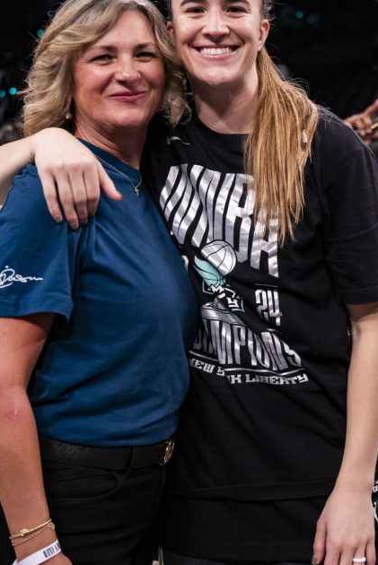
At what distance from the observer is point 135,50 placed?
1572mm

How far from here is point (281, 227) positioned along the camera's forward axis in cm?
151

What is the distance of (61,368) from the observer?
1.45 m

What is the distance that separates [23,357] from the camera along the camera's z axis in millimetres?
1410

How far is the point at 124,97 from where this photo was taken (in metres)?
1.56

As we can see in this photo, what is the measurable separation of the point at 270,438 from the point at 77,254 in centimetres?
45

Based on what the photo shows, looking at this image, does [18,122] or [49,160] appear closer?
[49,160]

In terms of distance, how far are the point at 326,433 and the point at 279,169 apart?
1.47 feet

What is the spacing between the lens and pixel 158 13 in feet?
5.37

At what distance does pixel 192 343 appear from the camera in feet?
5.27

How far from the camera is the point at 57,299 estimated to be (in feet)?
4.52

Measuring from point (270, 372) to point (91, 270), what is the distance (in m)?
0.35

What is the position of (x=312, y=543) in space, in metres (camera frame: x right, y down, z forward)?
(0.20, 0.43, 1.53)

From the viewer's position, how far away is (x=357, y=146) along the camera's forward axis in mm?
1531

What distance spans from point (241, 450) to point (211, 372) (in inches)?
5.5

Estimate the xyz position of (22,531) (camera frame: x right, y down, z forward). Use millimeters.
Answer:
(-256, 384, 1411)

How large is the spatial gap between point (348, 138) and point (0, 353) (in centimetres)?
67

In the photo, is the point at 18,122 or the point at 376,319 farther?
the point at 18,122

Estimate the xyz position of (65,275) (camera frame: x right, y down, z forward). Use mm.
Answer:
(-189, -10, 1398)

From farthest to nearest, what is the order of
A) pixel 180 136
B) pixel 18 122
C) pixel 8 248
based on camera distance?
1. pixel 18 122
2. pixel 180 136
3. pixel 8 248

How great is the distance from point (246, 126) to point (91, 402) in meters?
0.55

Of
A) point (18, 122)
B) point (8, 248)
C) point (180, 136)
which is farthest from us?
point (18, 122)
